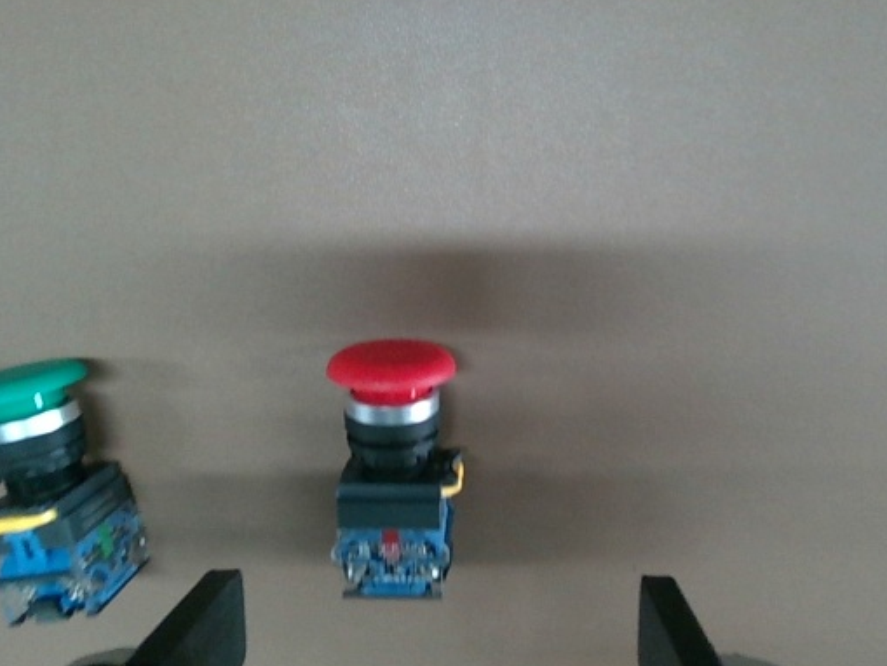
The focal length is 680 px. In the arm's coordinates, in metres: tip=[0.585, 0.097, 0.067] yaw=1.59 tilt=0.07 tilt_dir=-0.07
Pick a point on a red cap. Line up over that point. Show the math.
Red cap: at (389, 370)
Spot straight below the gripper: (460, 478)
Offset right in the picture ≈ -0.019 m
Offset up in the picture ≈ 0.045 m
Picture right, in the arm's axes = (cos(yaw), sin(yaw)) = (cos(1.59), sin(1.59)) = (-0.019, 1.000)
Picture up, in the arm's axes = (-sin(yaw), cos(yaw)) = (-1.000, -0.019)
Move = offset right · picture right + offset up · picture up = -0.019 · (-0.019, 1.000) + 0.045 · (-1.000, -0.019) = (-0.045, -0.020) m
Goal = tip + move = (0.585, 0.097) + (-0.045, -0.020) = (0.540, 0.077) m
Distance to move = √((-0.045)² + (-0.020)²) = 0.049 m
Already lined up (within 0.02 m)? 0.049 ≥ 0.02, so no
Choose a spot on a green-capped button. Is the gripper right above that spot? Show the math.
Green-capped button: at (21, 391)
Spot straight below the gripper: (460, 478)
Offset right in the picture ≈ -0.127 m
Offset up in the picture ≈ 0.041 m
Picture right, in the arm's axes = (cos(yaw), sin(yaw)) = (cos(1.59), sin(1.59)) = (-0.019, 1.000)
Picture up, in the arm's axes = (-sin(yaw), cos(yaw)) = (-1.000, -0.019)
Move = offset right · picture right + offset up · picture up = -0.127 · (-0.019, 1.000) + 0.041 · (-1.000, -0.019) = (-0.039, -0.128) m
Goal = tip + move = (0.585, 0.097) + (-0.039, -0.128) = (0.546, -0.031) m
Distance to move = √((-0.039)² + (-0.128)²) = 0.134 m
Lined up (within 0.02 m)? 0.134 ≥ 0.02, so no
